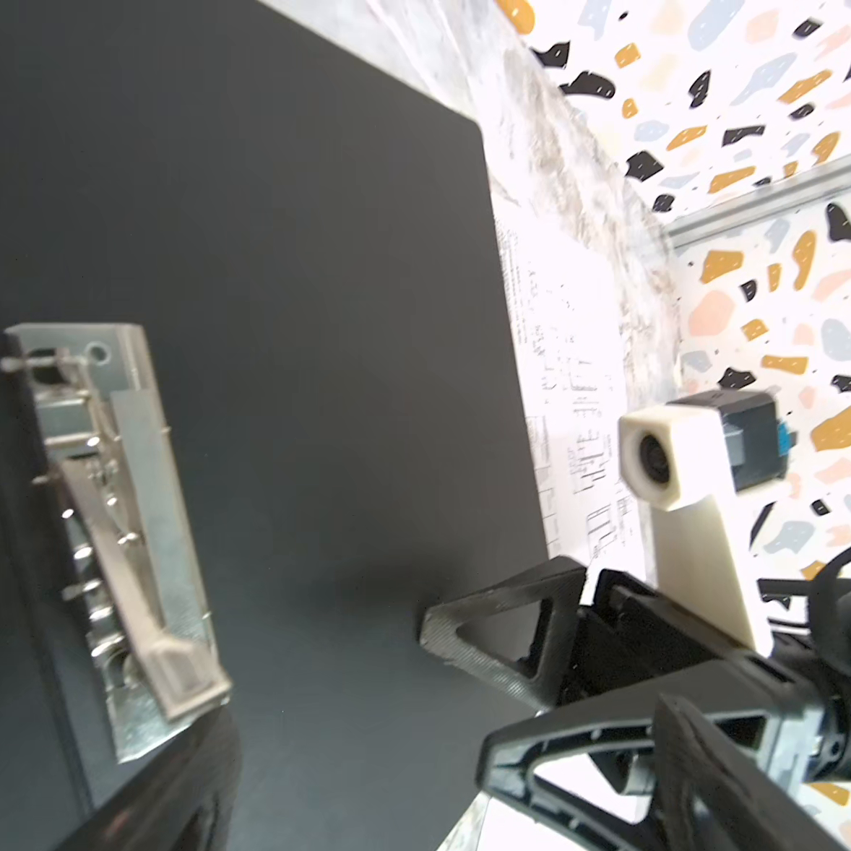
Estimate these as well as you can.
The along-axis distance from the fingertips to the metal clip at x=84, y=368 works out to 5.3 centimetres.
With the gripper as reference, the metal clip sits to the left.
